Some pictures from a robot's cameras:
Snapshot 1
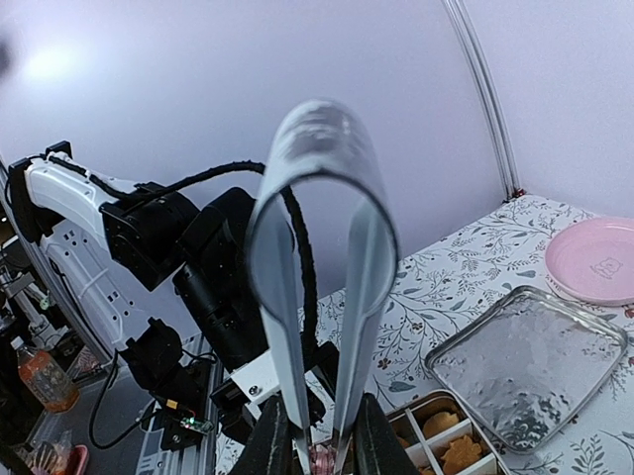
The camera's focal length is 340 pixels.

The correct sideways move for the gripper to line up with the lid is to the right.
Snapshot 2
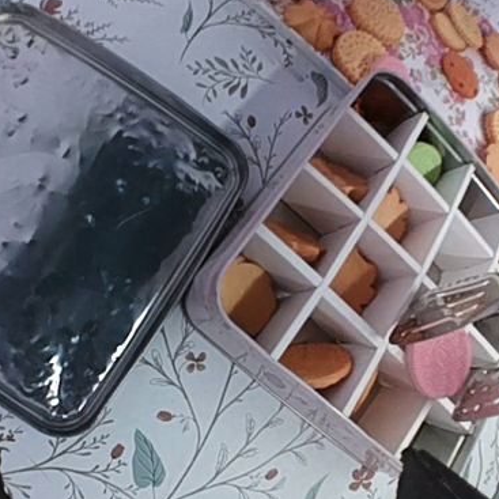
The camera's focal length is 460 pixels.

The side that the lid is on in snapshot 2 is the left.
